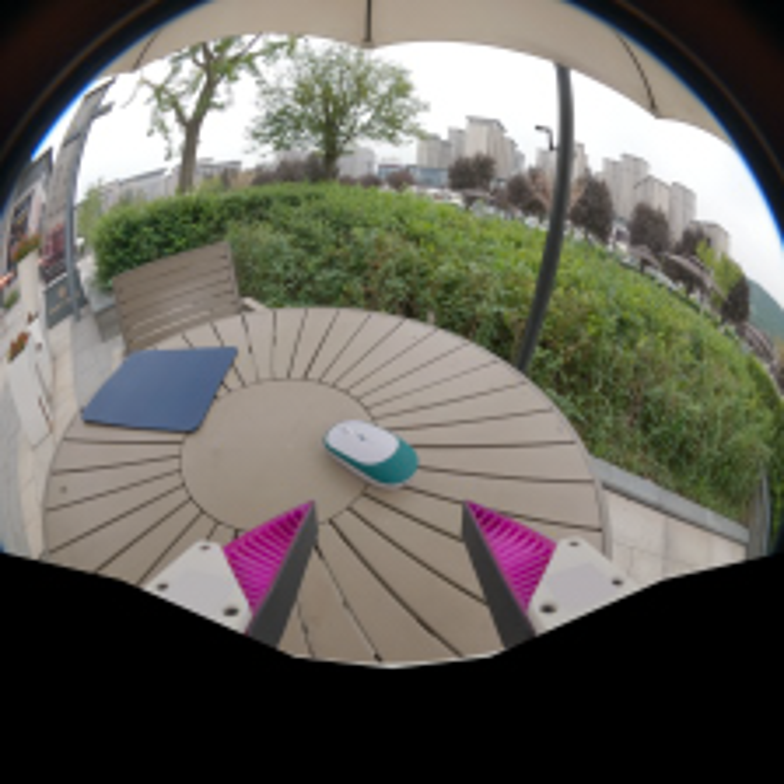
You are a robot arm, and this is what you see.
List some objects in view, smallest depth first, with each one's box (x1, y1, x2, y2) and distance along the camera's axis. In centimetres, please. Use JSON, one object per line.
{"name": "white and teal computer mouse", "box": [326, 420, 420, 486], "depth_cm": 28.9}
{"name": "blue mouse pad", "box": [84, 346, 238, 434], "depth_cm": 35.4}
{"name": "brown slatted chair", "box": [112, 242, 259, 354], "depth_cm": 76.2}
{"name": "black metal pole", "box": [518, 63, 574, 374], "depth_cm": 80.8}

